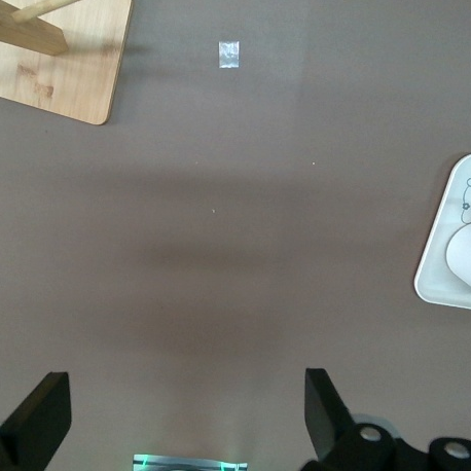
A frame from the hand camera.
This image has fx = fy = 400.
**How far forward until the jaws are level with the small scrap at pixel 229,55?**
34 centimetres

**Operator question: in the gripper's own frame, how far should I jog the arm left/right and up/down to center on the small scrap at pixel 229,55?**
right 3 centimetres, up 24 centimetres

